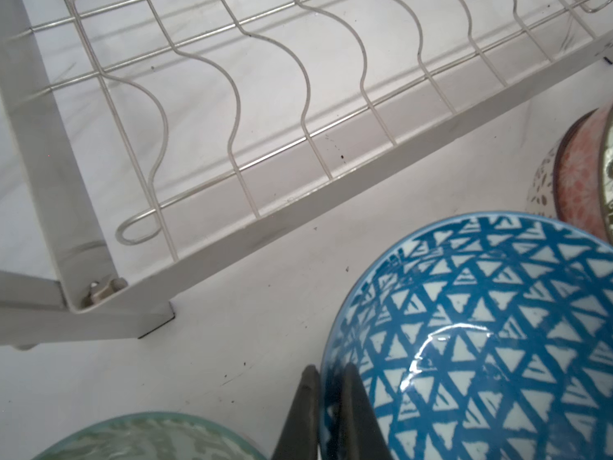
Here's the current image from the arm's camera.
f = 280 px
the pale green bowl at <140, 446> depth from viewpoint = 12 cm.
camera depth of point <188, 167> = 18 cm.
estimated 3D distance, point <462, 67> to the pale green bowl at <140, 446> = 27 cm.
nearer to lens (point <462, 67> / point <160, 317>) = Point <160, 317>.
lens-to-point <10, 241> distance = 17 cm.
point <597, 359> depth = 10 cm.
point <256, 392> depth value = 15 cm.
